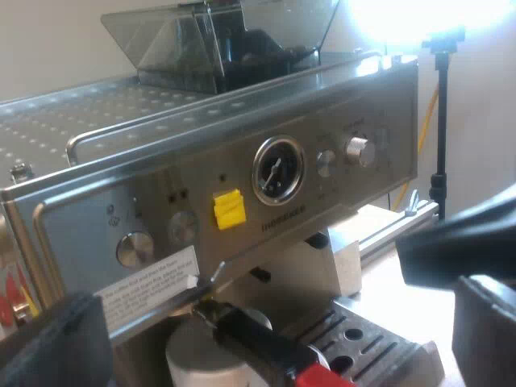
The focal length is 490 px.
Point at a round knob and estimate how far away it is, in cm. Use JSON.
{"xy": [135, 249], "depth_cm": 24.9}
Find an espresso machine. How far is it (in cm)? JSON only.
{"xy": [187, 181], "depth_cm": 26.2}
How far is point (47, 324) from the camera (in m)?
0.10
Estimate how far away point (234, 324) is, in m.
0.30
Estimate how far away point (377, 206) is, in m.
0.87
